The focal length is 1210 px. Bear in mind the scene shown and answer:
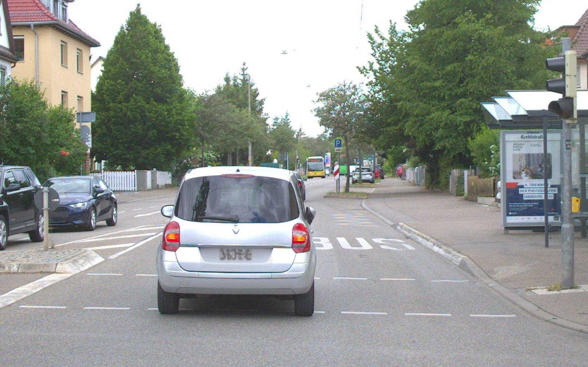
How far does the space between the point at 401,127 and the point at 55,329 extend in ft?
156

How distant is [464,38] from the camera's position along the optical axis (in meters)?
56.5

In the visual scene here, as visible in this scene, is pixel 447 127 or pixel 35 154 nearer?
pixel 35 154

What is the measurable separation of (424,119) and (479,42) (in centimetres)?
439

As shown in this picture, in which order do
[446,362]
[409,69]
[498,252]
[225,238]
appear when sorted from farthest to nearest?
[409,69] → [498,252] → [225,238] → [446,362]

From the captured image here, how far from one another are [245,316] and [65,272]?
5.42 m

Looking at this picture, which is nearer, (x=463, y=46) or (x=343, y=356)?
(x=343, y=356)

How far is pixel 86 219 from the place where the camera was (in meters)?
30.5

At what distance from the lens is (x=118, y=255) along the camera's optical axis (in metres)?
20.9

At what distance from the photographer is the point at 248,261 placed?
11856mm

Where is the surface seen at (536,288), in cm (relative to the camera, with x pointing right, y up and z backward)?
(320, -138, -1602)

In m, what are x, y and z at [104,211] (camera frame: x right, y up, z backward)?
(-4.89, -0.71, -31.24)

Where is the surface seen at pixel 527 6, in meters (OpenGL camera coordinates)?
(10.66, 8.03, -55.61)

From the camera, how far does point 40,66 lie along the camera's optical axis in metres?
65.4

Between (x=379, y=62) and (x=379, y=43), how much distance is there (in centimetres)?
183

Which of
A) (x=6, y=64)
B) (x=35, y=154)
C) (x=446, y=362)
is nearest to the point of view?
(x=446, y=362)

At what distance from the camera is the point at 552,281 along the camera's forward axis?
16.6 m

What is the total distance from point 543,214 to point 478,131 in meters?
31.3

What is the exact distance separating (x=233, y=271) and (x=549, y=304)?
433 cm

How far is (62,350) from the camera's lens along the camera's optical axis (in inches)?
406

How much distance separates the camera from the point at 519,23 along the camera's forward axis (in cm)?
6175

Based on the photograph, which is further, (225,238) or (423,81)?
(423,81)

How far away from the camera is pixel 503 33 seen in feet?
176
